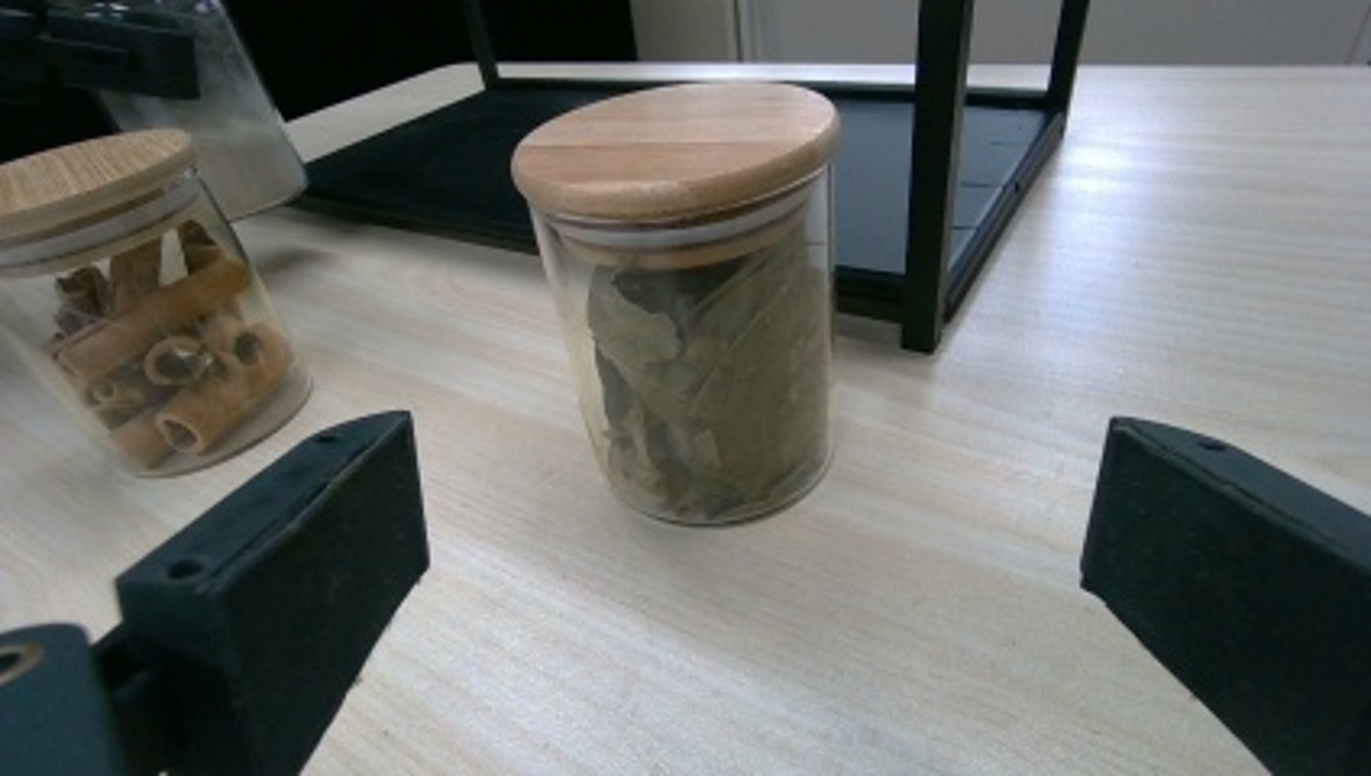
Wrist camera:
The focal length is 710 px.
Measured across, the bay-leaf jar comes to six centimetres.
